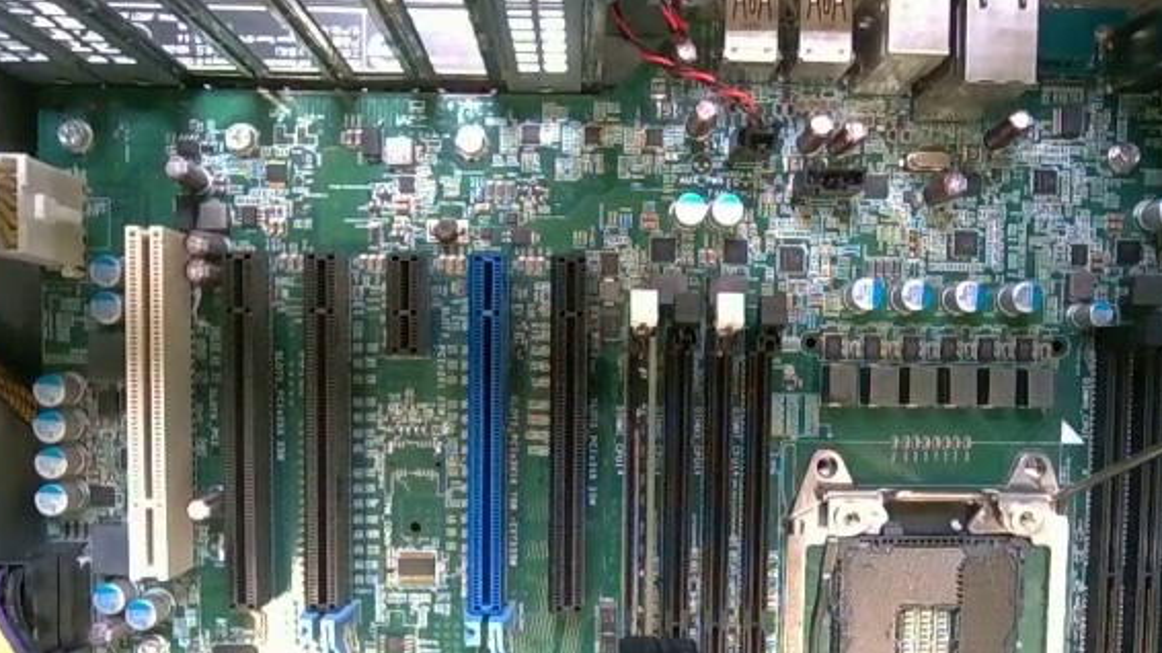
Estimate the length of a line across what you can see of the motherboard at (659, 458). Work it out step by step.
Actual size ≈ 26.7 cm
Endpoints: (73, 477), (1097, 445)
Apparent size = sqrt((1097 - 73)^2 + (477 - 445)^2) = 1024 px
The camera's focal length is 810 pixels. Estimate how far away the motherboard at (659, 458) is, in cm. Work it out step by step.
Distance = focal length * actual size / apparent size = 810 * 26.7 / 1024 = 21.1 cm
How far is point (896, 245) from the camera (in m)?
0.209
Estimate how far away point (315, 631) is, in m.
0.197
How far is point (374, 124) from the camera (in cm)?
20.5
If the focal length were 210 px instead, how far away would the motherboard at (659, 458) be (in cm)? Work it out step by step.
Distance = focal length * actual size / apparent size = 210 * 26.7 / 1024 = 5.5 cm
